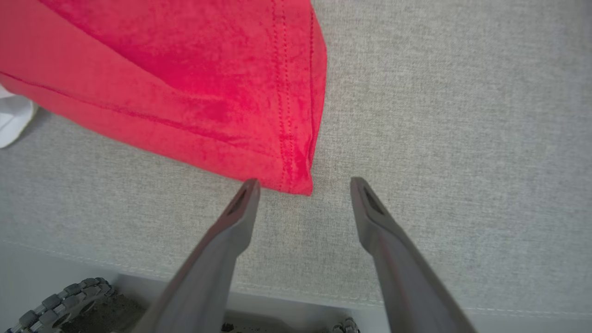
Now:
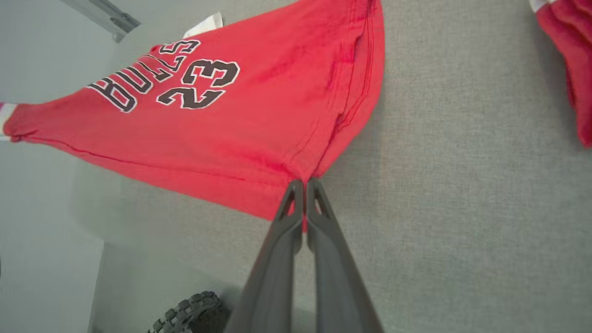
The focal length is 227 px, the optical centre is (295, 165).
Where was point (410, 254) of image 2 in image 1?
[443, 186]
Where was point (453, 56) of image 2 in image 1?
out of view
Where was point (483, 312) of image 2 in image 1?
[523, 257]
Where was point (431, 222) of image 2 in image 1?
[475, 135]
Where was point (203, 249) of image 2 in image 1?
[69, 209]
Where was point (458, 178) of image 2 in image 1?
[513, 70]
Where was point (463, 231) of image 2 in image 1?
[515, 147]
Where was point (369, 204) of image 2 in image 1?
[385, 110]
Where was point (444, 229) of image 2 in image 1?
[492, 146]
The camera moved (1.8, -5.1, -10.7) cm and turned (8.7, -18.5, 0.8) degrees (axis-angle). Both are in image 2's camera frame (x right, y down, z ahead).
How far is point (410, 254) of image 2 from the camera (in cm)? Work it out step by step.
Same point in image 1: (443, 186)
Lens distortion: small
Without the rotation = (443, 186) rotated by (-8.7, 18.5, -0.8) degrees = (591, 232)
Shift in x = 591 − 410 = 181 px
Pixels from centre = 591 − 295 = 296 px
Depth = (focal length × move right − pixels from centre × move ahead) / shift = (227 × 1.8 − 296 × (-10.7)) / 181 = (408.6 − (-3167.2)) / 181 = 3575.8 / 181 = 19.8 cm
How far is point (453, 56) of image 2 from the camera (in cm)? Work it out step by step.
Same point in image 1: out of view, so can't triangulate
Depth ≈ 21.2 cm
